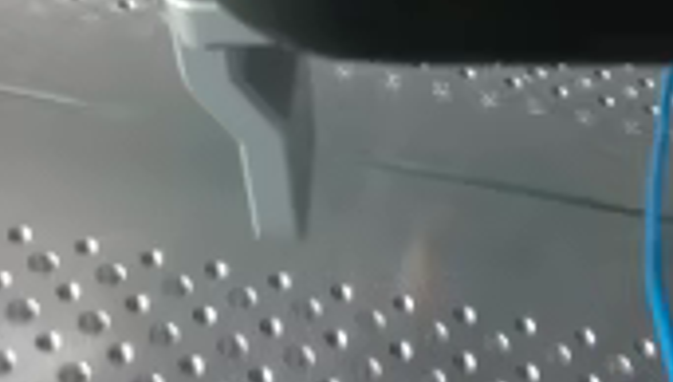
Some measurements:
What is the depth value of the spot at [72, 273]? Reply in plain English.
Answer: The spot at [72, 273] is at a depth of 367 mm.
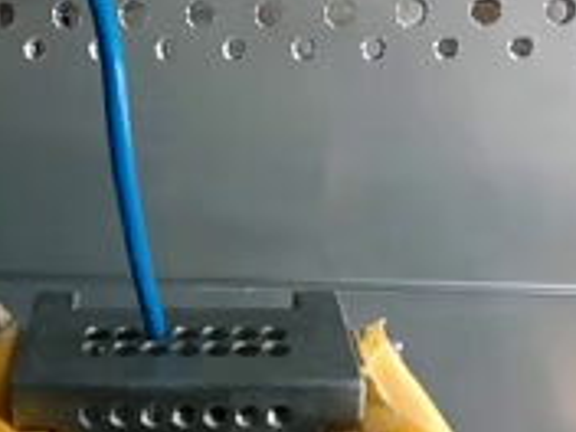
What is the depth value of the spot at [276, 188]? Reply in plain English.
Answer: The spot at [276, 188] is at a depth of 296 mm.
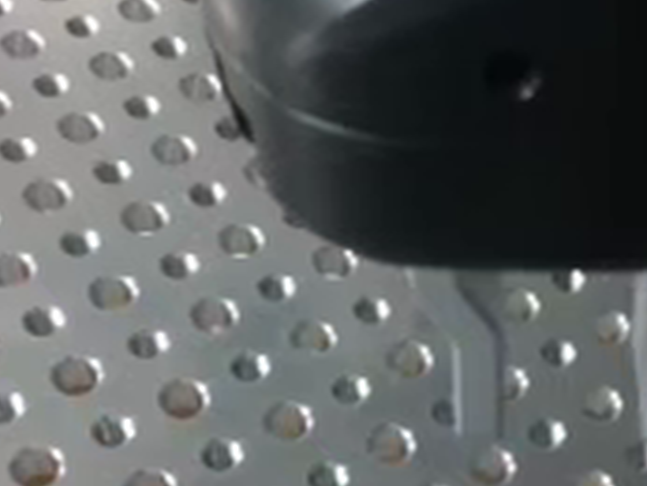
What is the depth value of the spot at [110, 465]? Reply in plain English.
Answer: The spot at [110, 465] is at a depth of 211 mm.
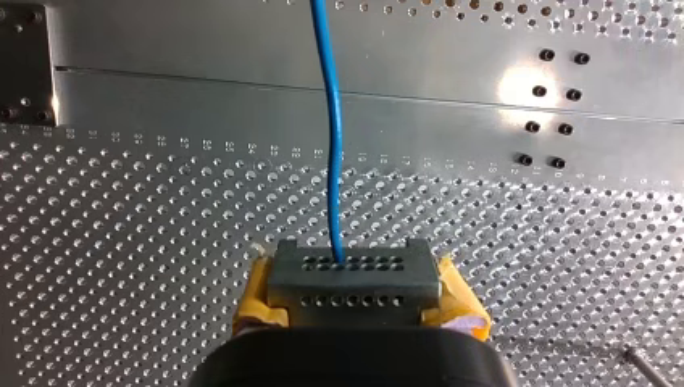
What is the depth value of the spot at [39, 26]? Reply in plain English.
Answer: The spot at [39, 26] is at a depth of 400 mm.
